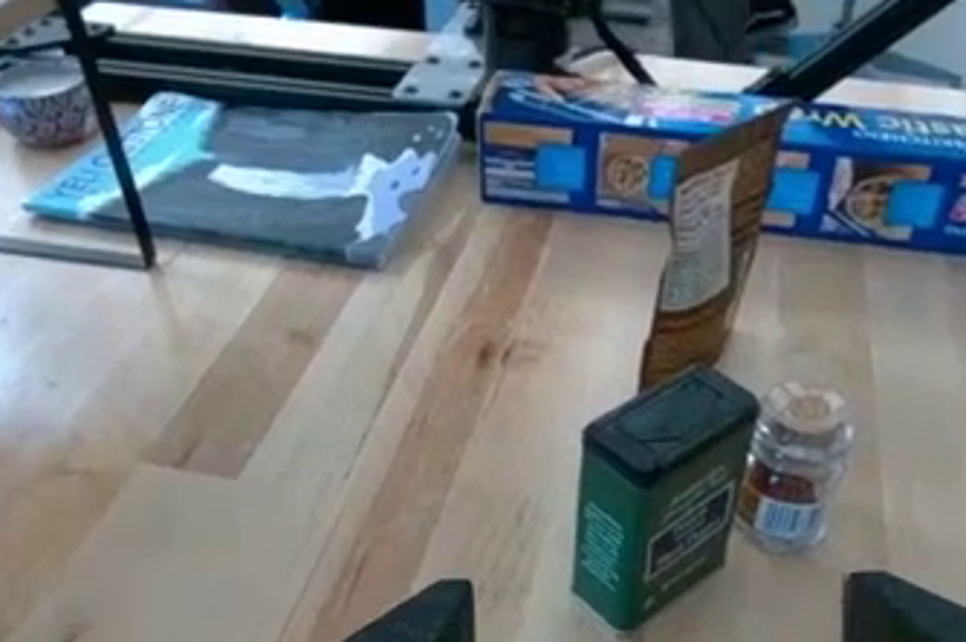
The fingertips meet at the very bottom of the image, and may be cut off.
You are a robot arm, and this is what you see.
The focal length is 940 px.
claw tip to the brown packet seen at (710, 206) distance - 12.1in
